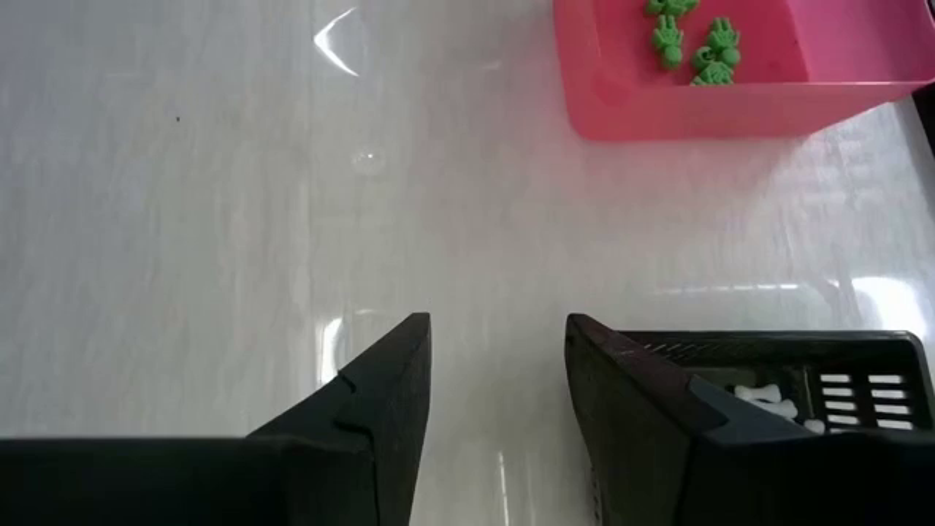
Figure out if the end effector must move up or down in its own image frame to point at the pink bin located at [839, 53].
up

How far away does the pink bin located at [839, 53] sit from the point where this was shot (mm)?
approx. 290 mm

lateral offset of the pink bin located at [839, 53] from the gripper fingers (mm)?
219 mm to the right

